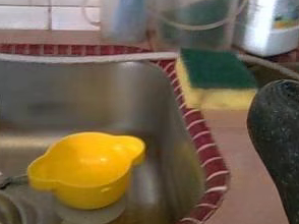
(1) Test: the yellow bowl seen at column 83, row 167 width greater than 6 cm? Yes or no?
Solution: yes
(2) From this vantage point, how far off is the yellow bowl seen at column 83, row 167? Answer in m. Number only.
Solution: 0.503
